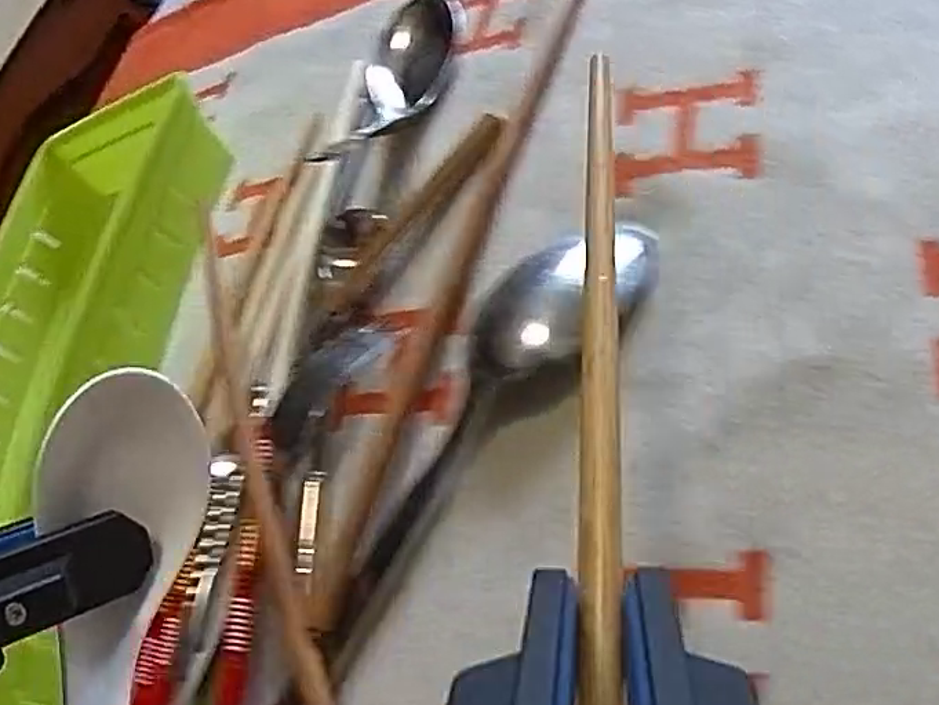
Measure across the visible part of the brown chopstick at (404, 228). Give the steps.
Actual size ≈ 8.5 cm
Edges: (331, 310), (503, 119)
Apparent size = √((503 - 331)² + (310 - 119)²) = 257 px
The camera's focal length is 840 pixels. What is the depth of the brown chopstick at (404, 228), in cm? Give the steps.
Distance from the camera = focal length · actual size / apparent size = 840 · 8.5 / 257 = 27.8 cm
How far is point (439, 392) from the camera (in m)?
0.238
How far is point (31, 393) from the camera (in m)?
0.331
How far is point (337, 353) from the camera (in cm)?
25.0
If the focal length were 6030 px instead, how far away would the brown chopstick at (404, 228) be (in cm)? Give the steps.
Distance from the camera = focal length · actual size / apparent size = 6030 · 8.5 / 257 = 199.4 cm
